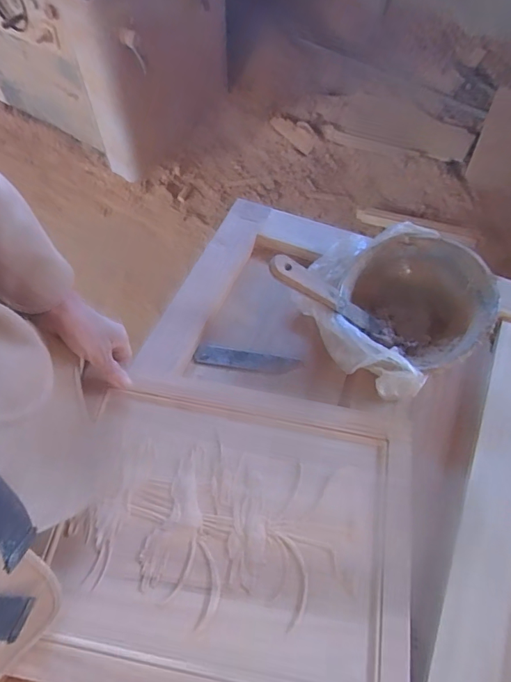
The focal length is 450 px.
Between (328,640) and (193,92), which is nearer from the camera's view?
(328,640)

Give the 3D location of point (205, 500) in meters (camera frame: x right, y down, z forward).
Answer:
(-0.052, 0.164, 0.468)

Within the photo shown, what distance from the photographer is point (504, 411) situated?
1.741 ft

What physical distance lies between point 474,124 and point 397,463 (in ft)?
5.43

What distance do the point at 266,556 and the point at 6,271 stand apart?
1.158 ft

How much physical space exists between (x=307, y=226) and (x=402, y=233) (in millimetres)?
142

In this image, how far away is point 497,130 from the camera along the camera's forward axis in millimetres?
1646

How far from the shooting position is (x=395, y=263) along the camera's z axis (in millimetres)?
599

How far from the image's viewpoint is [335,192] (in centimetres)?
168.5

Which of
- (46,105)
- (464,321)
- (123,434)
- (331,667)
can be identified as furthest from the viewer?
(46,105)

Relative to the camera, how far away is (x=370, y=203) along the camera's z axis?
1643 millimetres

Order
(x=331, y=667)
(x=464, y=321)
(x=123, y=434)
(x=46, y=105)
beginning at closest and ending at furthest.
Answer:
(x=331, y=667)
(x=123, y=434)
(x=464, y=321)
(x=46, y=105)

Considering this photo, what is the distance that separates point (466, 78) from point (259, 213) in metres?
1.55

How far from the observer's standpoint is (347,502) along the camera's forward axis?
47.7 centimetres

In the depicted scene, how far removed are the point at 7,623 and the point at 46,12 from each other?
5.026 feet

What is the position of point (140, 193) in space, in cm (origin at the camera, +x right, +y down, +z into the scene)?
(-43.0, -54.9, 168.3)

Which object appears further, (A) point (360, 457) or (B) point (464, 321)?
(B) point (464, 321)

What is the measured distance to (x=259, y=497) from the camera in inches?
18.62

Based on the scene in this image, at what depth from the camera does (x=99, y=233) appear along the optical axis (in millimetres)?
1688

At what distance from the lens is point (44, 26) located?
1.31 metres

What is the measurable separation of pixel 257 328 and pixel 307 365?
8.2cm

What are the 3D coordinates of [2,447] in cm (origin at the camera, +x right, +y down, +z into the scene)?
(-18.8, 7.9, 33.4)
